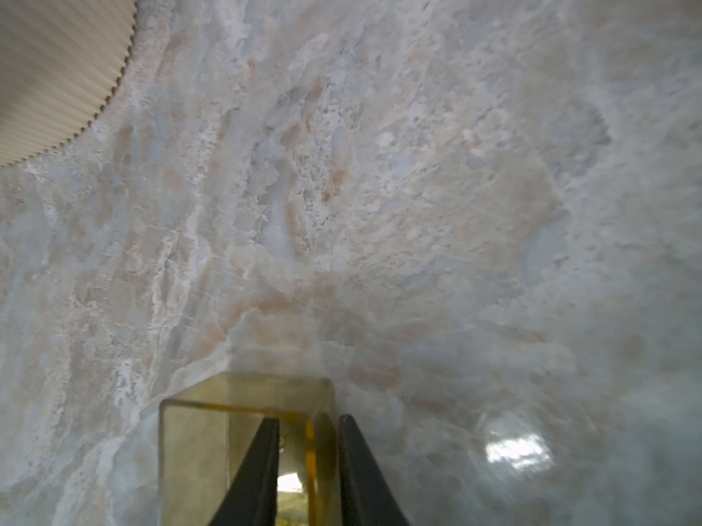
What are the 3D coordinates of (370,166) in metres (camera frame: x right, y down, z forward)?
(0.006, -0.032, 0.106)

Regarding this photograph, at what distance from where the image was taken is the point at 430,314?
0.100 metres

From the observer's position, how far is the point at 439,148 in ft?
0.338

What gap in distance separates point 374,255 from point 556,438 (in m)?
0.072

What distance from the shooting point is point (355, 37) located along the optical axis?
0.362 ft

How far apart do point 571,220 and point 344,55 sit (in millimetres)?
91

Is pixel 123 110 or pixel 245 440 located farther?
pixel 123 110

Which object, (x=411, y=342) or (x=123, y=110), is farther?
(x=123, y=110)

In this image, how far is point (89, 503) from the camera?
113mm

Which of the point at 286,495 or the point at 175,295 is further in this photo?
the point at 175,295

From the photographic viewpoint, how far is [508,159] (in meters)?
0.100

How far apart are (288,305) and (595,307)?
0.093 meters

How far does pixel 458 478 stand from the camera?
0.312ft

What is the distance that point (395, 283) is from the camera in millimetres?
102

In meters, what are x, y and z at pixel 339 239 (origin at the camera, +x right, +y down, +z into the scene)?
(-0.005, -0.008, 0.106)

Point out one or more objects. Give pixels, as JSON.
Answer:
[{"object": "yellow tray", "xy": [244, 394]}]

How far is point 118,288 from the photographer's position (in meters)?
0.118
